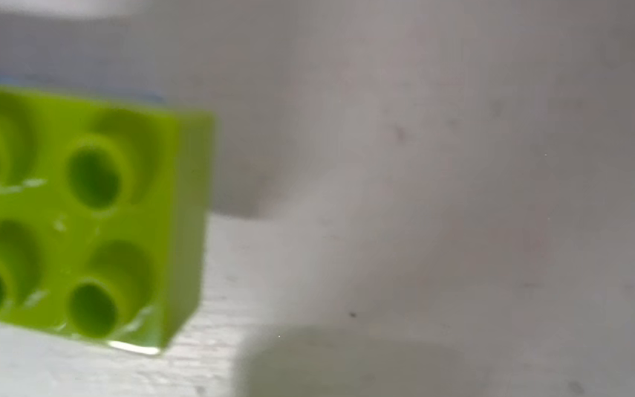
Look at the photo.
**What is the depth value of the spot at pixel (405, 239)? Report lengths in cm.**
10.2 cm

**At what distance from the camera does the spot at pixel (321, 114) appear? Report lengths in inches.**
3.9 in

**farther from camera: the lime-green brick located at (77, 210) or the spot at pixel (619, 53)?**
the spot at pixel (619, 53)

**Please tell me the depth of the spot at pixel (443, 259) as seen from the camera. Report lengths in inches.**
4.0 in

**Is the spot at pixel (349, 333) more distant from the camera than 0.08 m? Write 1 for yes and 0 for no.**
1

